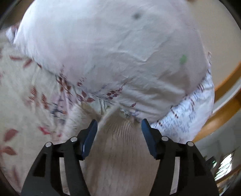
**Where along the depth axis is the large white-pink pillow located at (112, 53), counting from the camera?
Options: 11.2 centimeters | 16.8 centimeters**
11.2 centimeters

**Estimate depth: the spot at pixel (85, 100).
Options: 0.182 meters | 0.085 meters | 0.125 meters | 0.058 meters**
0.182 meters

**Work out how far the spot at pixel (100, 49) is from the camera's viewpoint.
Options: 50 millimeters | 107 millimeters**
107 millimeters

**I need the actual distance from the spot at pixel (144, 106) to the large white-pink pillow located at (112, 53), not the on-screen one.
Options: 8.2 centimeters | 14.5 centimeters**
14.5 centimeters

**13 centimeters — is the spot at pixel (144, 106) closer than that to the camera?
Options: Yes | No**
No

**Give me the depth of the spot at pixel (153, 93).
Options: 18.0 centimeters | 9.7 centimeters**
18.0 centimeters

